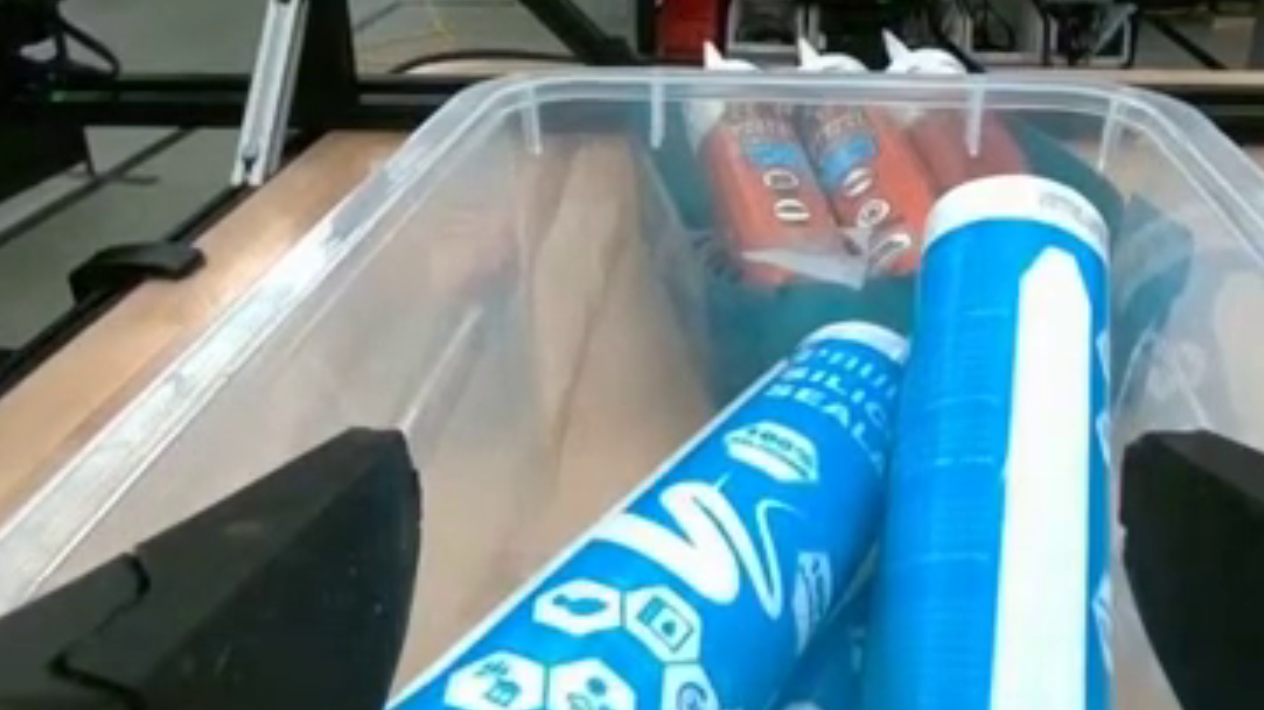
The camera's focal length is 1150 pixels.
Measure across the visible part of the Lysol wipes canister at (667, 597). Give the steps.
Real span ≈ 4.2 cm
Endpoints: (601, 522), (766, 709)
Span in the image = √((766 − 601)² + (709 − 522)²) = 249 px
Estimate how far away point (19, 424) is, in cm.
43.9
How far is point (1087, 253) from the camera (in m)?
0.264
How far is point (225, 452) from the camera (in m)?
0.182
